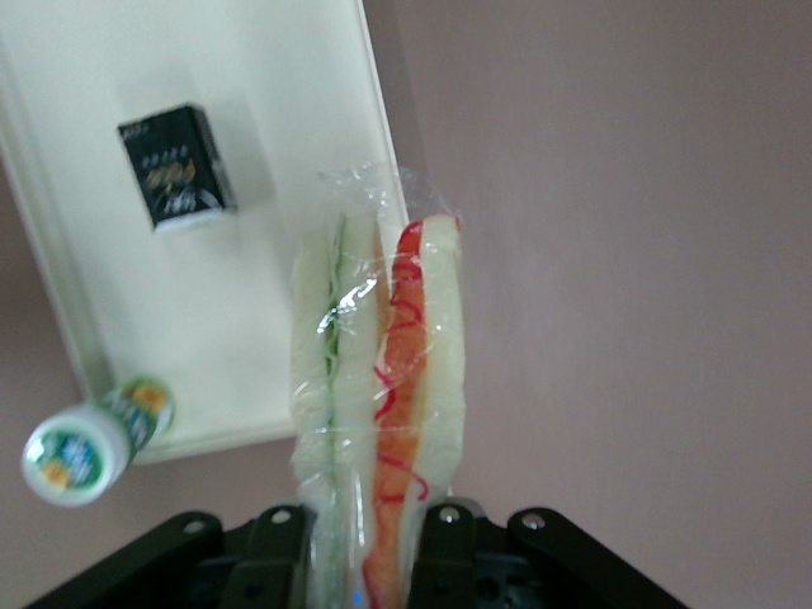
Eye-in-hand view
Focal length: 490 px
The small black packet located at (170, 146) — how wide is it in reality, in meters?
0.054m.

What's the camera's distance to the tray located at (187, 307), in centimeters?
36.5cm.

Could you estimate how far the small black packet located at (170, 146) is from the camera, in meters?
0.319m.

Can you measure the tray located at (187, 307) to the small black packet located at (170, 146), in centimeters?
11.6cm.

